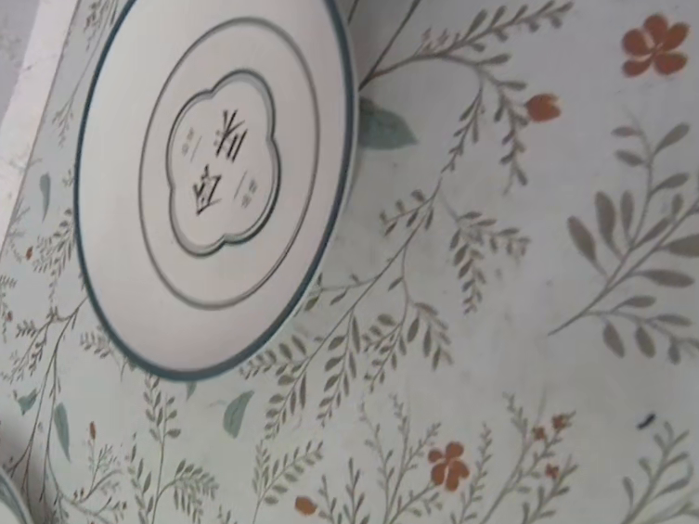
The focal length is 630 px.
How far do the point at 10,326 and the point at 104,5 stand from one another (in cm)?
19.7

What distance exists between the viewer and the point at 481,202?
202mm

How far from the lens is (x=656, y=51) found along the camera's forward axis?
17.6 centimetres

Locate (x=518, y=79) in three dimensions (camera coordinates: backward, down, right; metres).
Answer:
(-0.199, -0.052, 0.051)

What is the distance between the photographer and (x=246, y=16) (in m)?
0.266

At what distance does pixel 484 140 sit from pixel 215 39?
13.9cm

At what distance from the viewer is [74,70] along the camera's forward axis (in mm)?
364

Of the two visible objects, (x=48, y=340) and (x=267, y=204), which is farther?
(x=48, y=340)

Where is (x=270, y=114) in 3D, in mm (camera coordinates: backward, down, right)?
(-254, -56, -33)

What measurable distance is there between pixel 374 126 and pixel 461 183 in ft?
0.137

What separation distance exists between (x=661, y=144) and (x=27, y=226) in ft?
1.169

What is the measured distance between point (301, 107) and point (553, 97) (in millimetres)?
95

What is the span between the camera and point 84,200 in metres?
0.314

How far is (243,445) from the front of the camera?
25.5 cm

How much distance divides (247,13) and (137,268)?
0.401ft

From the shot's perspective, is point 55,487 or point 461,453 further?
point 55,487

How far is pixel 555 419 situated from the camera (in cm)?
18.2

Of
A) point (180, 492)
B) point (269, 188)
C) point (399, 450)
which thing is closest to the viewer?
point (399, 450)

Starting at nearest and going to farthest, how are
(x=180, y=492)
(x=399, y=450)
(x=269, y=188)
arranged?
(x=399, y=450)
(x=269, y=188)
(x=180, y=492)

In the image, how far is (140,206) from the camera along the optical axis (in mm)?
304

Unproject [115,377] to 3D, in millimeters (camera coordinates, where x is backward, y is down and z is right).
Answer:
(-313, 57, -122)

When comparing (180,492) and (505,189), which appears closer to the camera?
(505,189)

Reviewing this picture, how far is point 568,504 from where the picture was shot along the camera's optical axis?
0.582 ft
